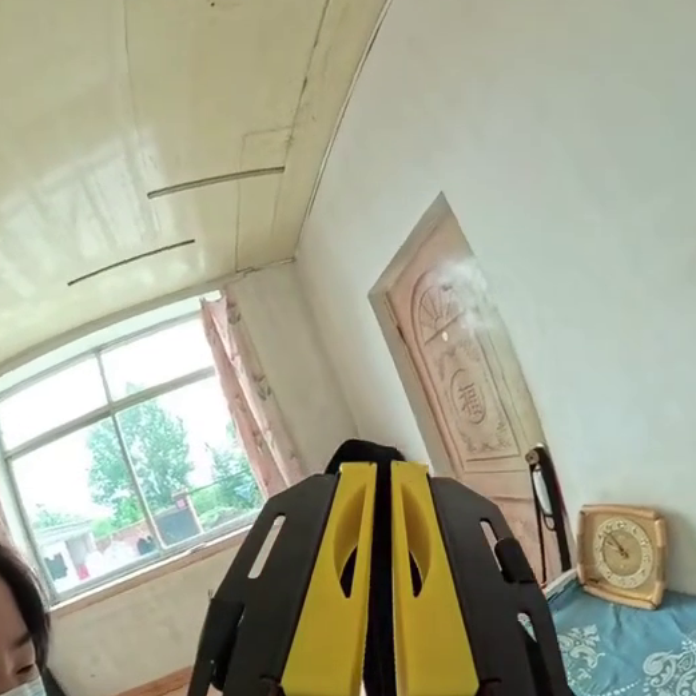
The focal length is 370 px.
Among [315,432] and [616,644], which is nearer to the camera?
[616,644]

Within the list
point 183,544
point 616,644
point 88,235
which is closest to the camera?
point 616,644

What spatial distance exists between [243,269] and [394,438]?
2.018 meters

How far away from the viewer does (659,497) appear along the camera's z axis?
0.787 metres

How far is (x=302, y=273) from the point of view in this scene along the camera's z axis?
3.369 meters

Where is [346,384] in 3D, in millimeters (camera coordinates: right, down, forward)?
(-12, 284, 3018)

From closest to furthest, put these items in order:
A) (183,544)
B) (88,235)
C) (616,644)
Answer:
(616,644) → (88,235) → (183,544)

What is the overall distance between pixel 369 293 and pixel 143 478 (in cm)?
235.8

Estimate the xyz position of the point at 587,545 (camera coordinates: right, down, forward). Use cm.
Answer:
(82.4, 62.0, 97.8)

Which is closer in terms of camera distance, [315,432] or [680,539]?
[680,539]

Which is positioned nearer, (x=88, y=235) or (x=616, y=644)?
(x=616, y=644)

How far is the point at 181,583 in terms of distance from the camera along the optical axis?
237.6 centimetres

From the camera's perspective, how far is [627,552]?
2.720 ft

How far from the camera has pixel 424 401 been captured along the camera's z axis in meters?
2.153

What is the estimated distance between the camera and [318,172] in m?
2.515

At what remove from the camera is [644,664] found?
0.503 metres

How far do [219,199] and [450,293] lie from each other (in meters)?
1.654

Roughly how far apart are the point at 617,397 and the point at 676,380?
0.205 metres

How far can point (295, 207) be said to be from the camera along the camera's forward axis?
280.8 cm

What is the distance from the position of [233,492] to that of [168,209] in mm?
2181

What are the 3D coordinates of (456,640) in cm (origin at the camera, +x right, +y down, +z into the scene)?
(2.0, 5.2, 5.2)

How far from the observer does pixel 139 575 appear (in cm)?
232.0

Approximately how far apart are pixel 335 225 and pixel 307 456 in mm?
1710
